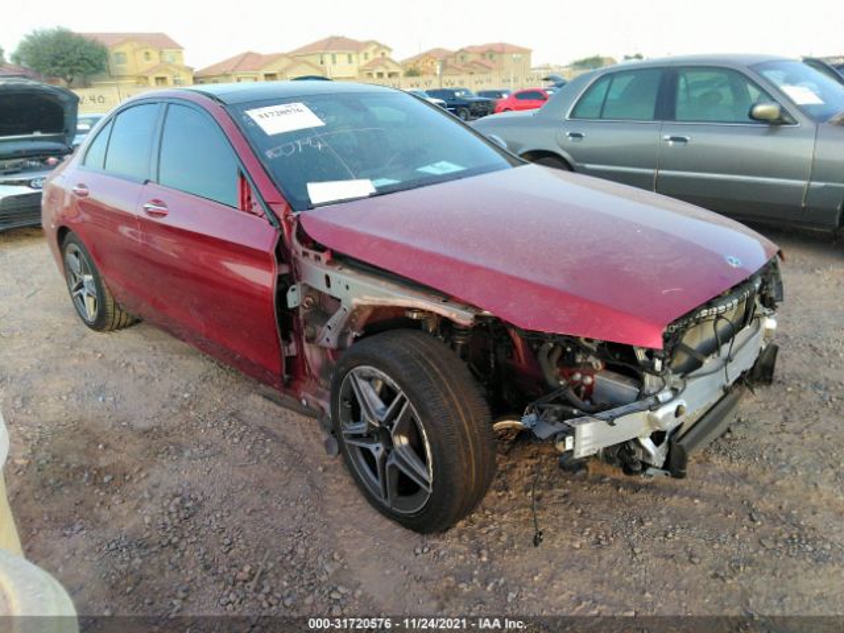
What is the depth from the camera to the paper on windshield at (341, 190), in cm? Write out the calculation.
Edge pixels: (308, 194), (376, 189)
Physical span across the line of sight ≈ 30.9 cm
Span in the image = √((376 - 308)² + (194 - 189)²) = 68 px
Focal length ≈ 660 px
Depth = focal length · physical span / span in the image = 660 · 30.9 / 68 = 299.9 cm
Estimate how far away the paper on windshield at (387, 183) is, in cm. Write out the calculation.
Edge pixels: (372, 184), (399, 180)
Physical span across the line of sight ≈ 12.6 cm
Span in the image = √((399 - 372)² + (184 - 180)²) = 27 px
Depth = focal length · physical span / span in the image = 660 · 12.6 / 27 = 308.0 cm
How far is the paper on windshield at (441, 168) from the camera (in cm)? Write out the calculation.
Edge pixels: (416, 170), (465, 169)
Physical span across the line of sight ≈ 25.4 cm
Span in the image = √((465 - 416)² + (170 - 169)²) = 49 px
Depth = focal length · physical span / span in the image = 660 · 25.4 / 49 = 342.1 cm
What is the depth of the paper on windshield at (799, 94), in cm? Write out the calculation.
Edge pixels: (780, 86), (823, 102)
Physical span across the line of sight ≈ 38.2 cm
Span in the image = √((823 - 780)² + (102 - 86)²) = 46 px
Depth = focal length · physical span / span in the image = 660 · 38.2 / 46 = 548.1 cm
